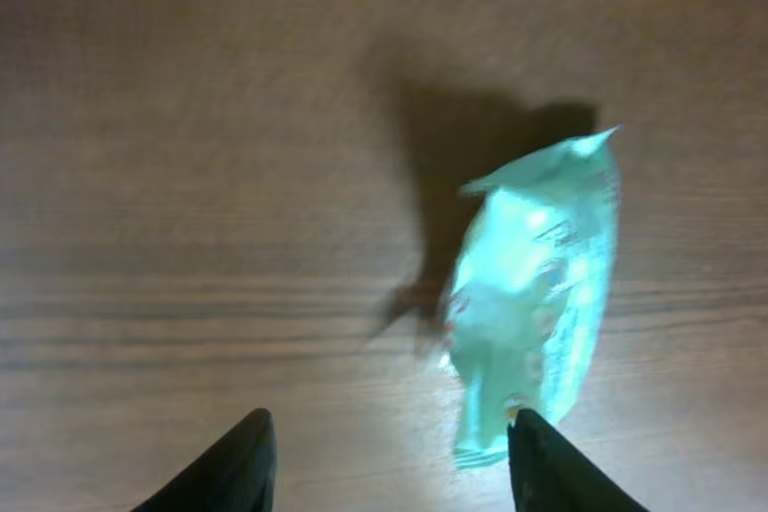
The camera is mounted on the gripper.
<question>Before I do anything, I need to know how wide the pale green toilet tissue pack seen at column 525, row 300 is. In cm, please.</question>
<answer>Just about 5.4 cm.</answer>
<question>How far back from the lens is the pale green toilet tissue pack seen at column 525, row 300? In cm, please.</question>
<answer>Close to 15.5 cm.</answer>
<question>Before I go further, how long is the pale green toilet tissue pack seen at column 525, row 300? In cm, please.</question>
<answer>Roughly 11.4 cm.</answer>
